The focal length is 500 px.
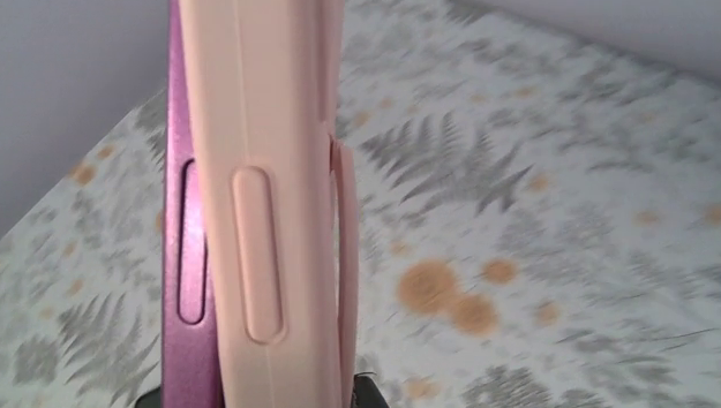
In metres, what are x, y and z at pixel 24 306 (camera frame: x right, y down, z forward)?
(-0.381, 0.115, 0.523)

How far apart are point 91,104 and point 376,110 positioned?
41.7cm

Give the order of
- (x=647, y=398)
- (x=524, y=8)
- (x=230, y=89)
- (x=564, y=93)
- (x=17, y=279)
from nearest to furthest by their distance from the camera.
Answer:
(x=230, y=89) → (x=647, y=398) → (x=564, y=93) → (x=524, y=8) → (x=17, y=279)

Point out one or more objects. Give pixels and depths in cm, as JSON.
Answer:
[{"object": "phone case", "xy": [272, 180], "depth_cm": 4.7}]

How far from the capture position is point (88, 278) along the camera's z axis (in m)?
0.514

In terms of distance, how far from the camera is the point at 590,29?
1.515 ft

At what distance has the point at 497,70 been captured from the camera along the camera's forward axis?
1.571ft

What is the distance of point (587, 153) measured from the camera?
40.8 cm

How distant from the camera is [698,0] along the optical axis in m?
0.372

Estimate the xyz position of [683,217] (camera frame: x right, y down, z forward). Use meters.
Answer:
(0.224, 0.010, 0.362)

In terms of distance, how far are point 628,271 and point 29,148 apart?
695mm

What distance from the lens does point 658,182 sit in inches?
14.91

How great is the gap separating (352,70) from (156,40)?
318mm

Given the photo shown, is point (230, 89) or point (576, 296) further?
point (576, 296)

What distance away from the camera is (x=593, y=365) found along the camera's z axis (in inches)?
12.98

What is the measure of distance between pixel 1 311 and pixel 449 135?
0.533 meters

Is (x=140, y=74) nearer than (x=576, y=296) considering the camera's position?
No

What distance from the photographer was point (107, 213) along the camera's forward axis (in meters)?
0.555
